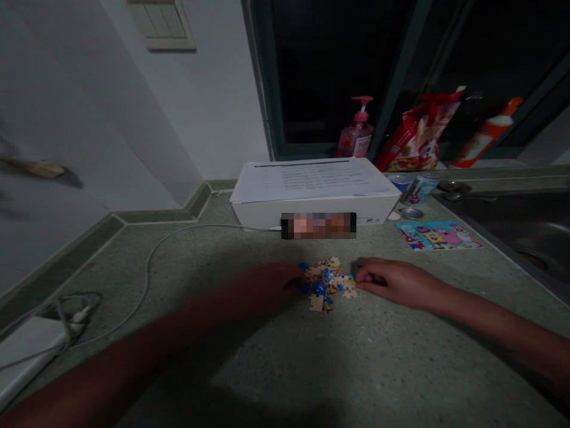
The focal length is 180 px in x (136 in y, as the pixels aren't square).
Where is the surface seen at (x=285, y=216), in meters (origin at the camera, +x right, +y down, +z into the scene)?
(0.003, 0.006, 0.402)

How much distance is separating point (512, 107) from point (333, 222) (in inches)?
24.66

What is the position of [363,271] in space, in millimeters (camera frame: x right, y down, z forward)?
(136, 131, 308)

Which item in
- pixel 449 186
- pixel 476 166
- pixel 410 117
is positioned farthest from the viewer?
pixel 476 166

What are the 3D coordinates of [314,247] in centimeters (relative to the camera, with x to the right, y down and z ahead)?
(6.7, 9.6, 39.9)

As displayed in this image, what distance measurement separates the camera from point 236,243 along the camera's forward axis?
17.07 inches

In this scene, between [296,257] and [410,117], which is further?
[410,117]

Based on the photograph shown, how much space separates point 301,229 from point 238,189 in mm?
177

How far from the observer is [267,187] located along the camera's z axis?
399 mm

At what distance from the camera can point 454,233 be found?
39.5 cm

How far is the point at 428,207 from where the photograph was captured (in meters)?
0.480

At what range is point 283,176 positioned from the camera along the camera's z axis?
43.7 cm

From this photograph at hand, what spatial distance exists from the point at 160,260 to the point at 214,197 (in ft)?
0.912

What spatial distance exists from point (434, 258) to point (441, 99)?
0.495m

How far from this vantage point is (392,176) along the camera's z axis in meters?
0.420

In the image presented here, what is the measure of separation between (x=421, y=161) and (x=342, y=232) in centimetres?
37.9

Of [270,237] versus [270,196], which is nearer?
[270,196]

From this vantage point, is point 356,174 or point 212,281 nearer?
point 212,281

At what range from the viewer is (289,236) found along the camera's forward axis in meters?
0.406

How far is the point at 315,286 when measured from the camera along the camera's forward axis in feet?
1.051

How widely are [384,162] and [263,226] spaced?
47.8cm

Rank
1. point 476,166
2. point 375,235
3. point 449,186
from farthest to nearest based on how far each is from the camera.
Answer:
point 476,166
point 449,186
point 375,235

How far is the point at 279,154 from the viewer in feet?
2.082
